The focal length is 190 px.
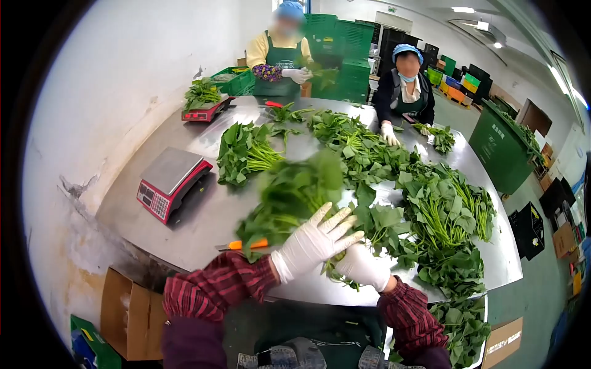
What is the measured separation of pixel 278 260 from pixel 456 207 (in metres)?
0.711

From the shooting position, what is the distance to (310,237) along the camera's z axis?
0.307 m

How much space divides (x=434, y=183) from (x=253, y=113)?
3.810 feet

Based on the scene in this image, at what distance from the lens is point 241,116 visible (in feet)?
3.798

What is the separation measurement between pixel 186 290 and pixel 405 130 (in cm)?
142.0

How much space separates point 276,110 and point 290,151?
333 millimetres

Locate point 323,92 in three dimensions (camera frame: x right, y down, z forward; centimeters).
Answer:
(16.7, -150.5, 251.4)

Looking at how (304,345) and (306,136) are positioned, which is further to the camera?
(306,136)

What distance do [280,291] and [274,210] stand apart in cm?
31.7

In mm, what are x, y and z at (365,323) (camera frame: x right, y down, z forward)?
(170, 416, 487)

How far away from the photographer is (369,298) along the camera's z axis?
19.11 inches

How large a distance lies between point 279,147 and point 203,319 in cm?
87.9

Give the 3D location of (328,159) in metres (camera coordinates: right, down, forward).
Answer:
(0.029, -0.063, 0.342)

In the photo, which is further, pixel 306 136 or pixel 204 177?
pixel 306 136

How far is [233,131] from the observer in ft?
2.261

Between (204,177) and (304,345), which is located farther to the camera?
(204,177)

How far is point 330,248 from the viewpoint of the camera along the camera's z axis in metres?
0.308

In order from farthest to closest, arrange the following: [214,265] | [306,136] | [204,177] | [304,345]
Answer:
[306,136] > [204,177] > [214,265] > [304,345]

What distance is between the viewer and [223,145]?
684 millimetres

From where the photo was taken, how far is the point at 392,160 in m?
0.794

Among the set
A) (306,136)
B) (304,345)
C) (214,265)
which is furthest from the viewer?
(306,136)

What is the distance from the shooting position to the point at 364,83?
2397 millimetres

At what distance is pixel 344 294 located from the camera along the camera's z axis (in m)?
0.494
